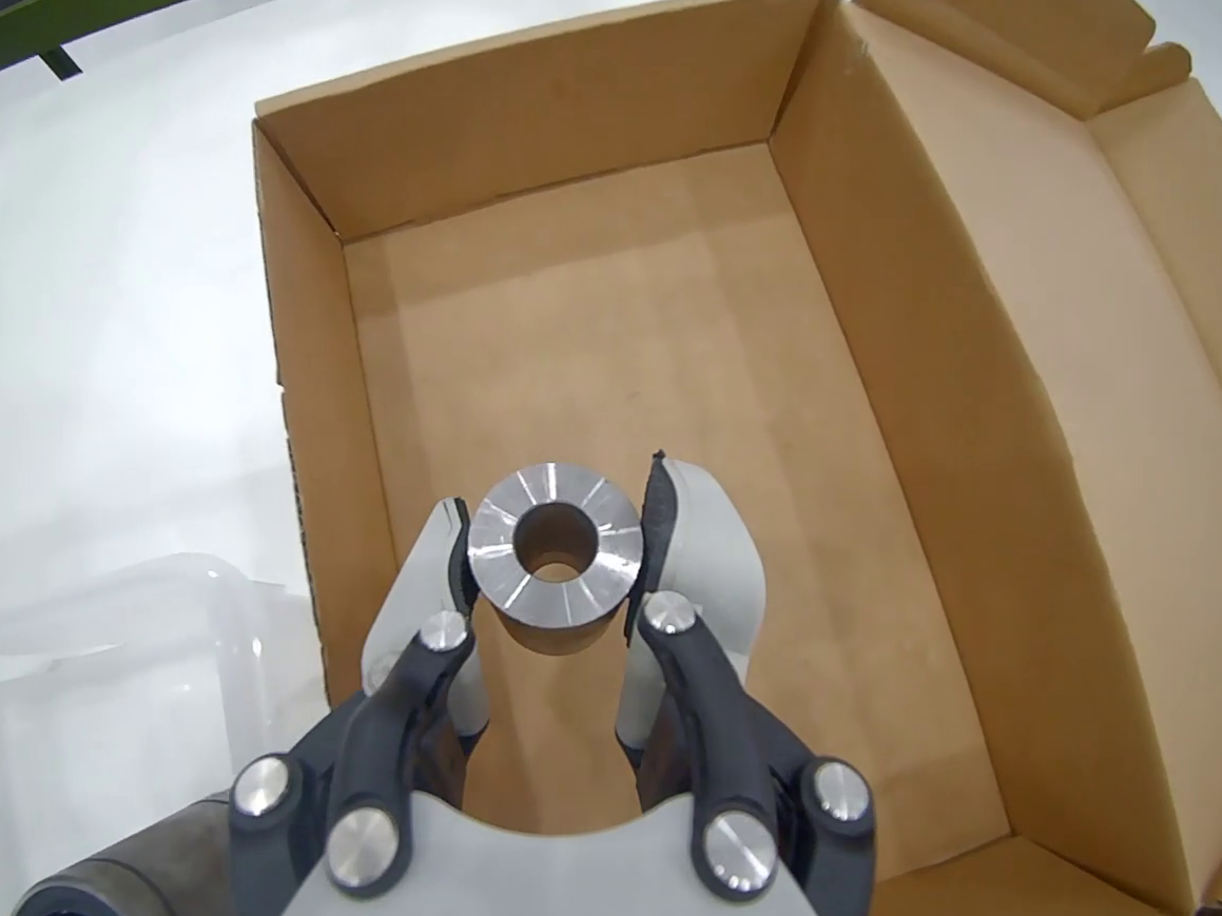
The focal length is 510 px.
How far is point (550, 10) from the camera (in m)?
0.25
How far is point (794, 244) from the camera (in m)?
0.21
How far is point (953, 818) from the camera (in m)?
0.17
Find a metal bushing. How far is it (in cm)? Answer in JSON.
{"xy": [496, 557], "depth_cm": 10.8}
